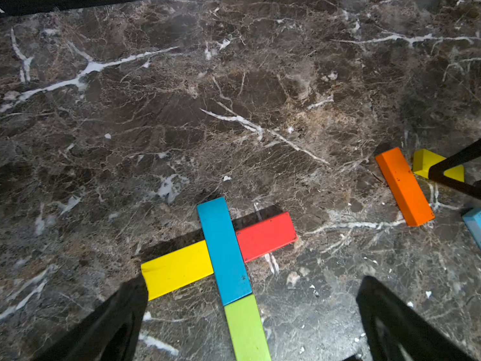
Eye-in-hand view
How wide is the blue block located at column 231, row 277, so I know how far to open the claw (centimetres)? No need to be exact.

3 centimetres

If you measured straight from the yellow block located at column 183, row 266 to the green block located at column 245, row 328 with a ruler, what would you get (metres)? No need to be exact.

0.08 metres

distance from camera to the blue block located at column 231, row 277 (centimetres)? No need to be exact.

20 centimetres

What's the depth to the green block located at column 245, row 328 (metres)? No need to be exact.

0.19 metres

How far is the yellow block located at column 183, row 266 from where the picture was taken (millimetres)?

200 millimetres

